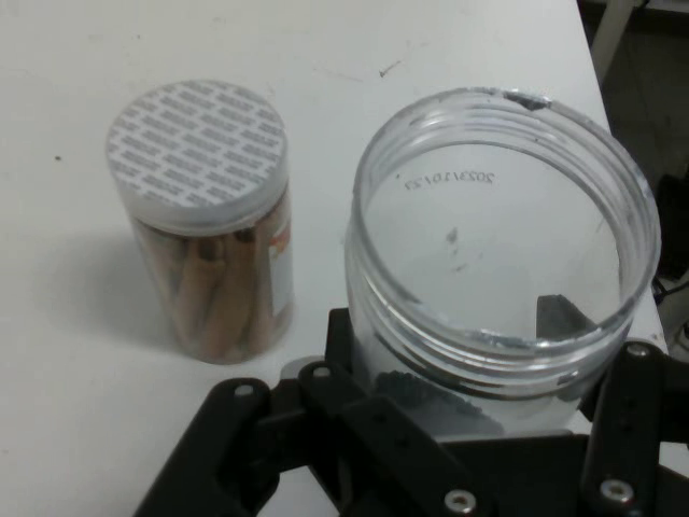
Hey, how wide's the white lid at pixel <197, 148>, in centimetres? 6.1
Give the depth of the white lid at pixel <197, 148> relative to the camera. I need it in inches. 9.1
